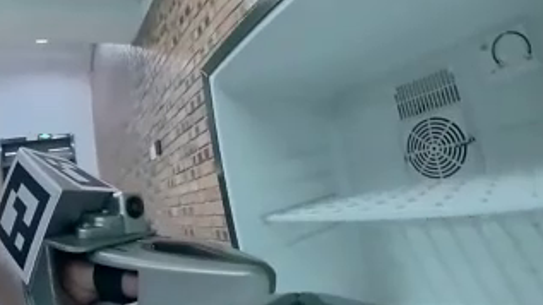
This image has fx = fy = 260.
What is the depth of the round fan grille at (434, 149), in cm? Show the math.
Real span ≈ 8.1 cm
Opposite edges: (414, 170), (458, 126)
Span in pixels = sqrt((458 - 414)^2 + (170 - 126)^2) = 62 px
Distance from the camera = focal length * real span / span in pixels = 260 * 8.1 / 62 = 34.0 cm
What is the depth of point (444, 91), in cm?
30.4
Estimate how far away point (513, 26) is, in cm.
23.0
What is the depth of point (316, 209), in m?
0.303
